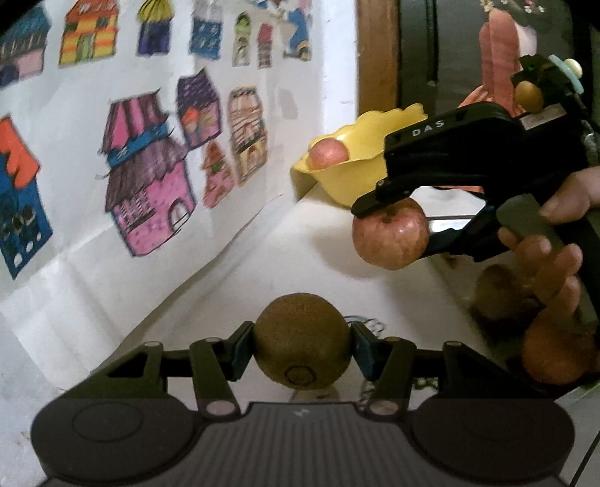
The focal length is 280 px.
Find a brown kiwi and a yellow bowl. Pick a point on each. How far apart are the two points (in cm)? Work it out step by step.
Brown kiwi: pixel (302, 340), depth ~ 11.8 cm
Yellow bowl: pixel (360, 169), depth ~ 33.3 cm
Difference across the image ~ 16.7 cm
Depth difference = 33.3 - 11.8 = 21.5 cm
Distance = sqrt(difference across the image**2 + depth difference**2) = sqrt(16.7**2 + 21.5**2) = 27.2 cm
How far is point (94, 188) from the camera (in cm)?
13.0
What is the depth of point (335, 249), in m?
0.326
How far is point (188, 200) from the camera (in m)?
0.208
